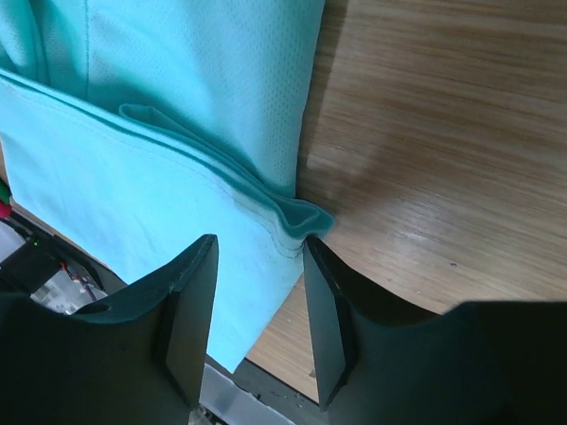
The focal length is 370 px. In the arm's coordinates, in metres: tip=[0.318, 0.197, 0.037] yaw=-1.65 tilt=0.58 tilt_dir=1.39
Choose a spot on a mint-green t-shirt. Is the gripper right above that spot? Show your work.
Mint-green t-shirt: at (169, 84)
Where the gripper would land: (267, 231)
Offset right in the image ≈ -0.049 m
Offset up in the image ≈ 0.048 m
Image right, in the arm's axes = (cos(yaw), sin(yaw)) = (cos(-1.65), sin(-1.65)) = (-0.079, -0.997)
Image up, in the arm's axes = (-sin(yaw), cos(yaw)) = (0.997, -0.079)
Move = offset right × image right + offset up × image up = -0.049 × (-0.079, -0.997) + 0.048 × (0.997, -0.079) = (0.052, 0.045) m
Target = tip + move = (0.318, 0.197) + (0.052, 0.045) = (0.370, 0.242) m
Distance to move = √(0.052² + 0.045²) = 0.069 m
Lined up (within 0.02 m)? 0.069 ≥ 0.02, so no
